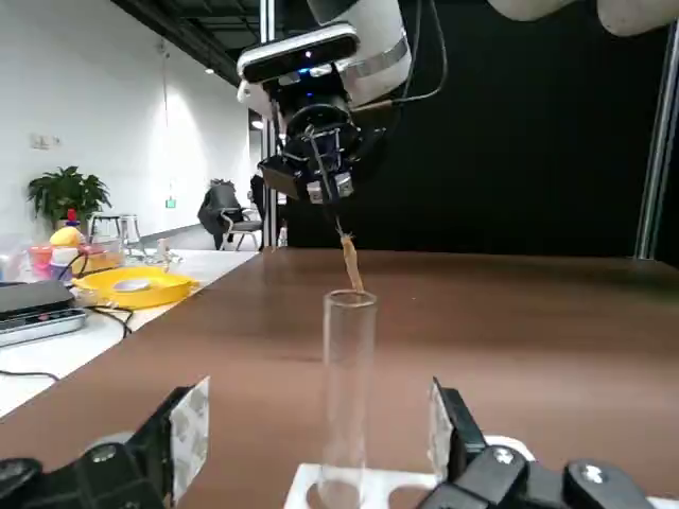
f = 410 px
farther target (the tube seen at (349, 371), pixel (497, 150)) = pixel (497, 150)
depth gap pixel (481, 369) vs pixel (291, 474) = 0.179 m
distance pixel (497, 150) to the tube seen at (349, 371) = 1.238 m
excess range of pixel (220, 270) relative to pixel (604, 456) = 0.683 m
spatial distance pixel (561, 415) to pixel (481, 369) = 0.108 m
